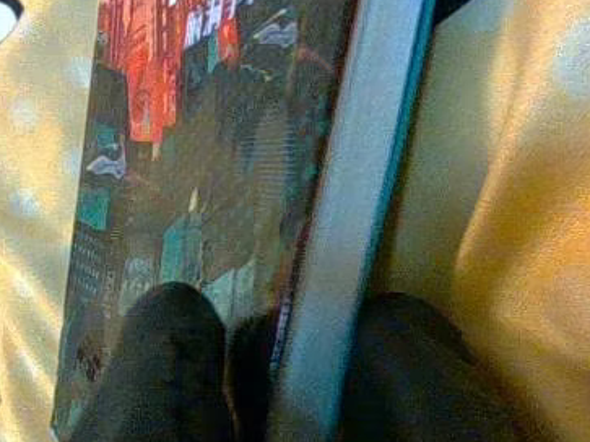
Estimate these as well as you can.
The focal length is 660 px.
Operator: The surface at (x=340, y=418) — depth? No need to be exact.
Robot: 85 mm
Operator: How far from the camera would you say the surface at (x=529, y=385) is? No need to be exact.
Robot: 82 mm
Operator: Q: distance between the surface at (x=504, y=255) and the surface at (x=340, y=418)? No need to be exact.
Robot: 29 mm
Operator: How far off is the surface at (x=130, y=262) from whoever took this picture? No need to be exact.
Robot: 158 mm
